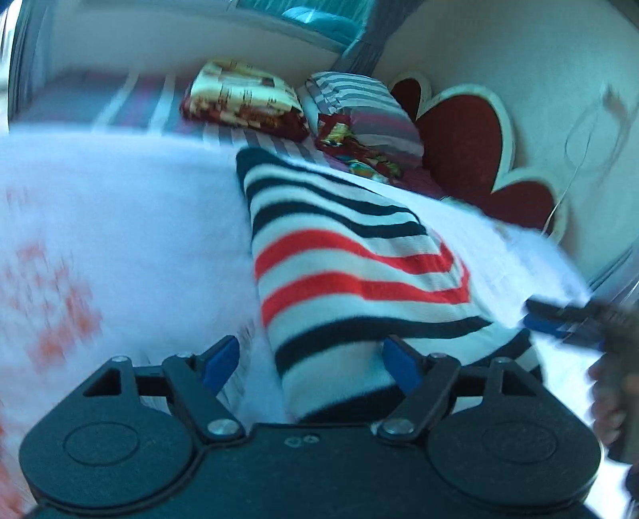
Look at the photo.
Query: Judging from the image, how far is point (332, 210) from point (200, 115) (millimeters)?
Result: 927 mm or so.
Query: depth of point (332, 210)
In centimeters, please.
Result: Maybe 24.9 cm.
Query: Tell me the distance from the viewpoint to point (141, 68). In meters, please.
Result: Looks like 1.063 m.
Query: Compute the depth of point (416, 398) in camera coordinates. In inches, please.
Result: About 2.9 in.
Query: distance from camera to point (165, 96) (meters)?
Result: It's about 0.981 m away.
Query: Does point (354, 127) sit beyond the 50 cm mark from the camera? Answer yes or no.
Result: Yes.
